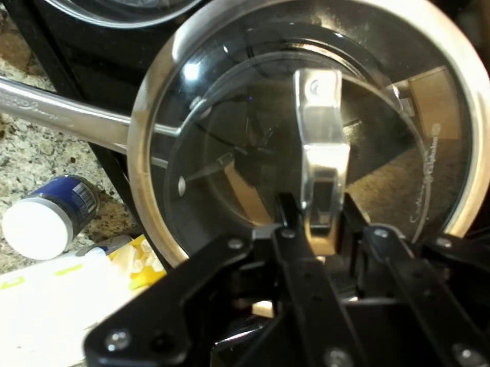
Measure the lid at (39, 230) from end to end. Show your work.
True size ≈ 6.4 cm
Edge pixels: (10, 207), (63, 249)
Size in the image = sqrt((63 - 10)^2 + (249 - 207)^2) = 68 px
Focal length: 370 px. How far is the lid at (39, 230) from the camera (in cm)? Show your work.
Distance = focal length * true size / size in the image = 370 * 6.4 / 68 = 34.8 cm
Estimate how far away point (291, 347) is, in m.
0.08
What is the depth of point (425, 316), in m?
0.08
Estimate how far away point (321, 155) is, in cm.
13.8
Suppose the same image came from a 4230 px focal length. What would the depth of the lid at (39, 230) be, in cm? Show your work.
Distance = focal length * true size / size in the image = 4230 * 6.4 / 68 = 398.1 cm
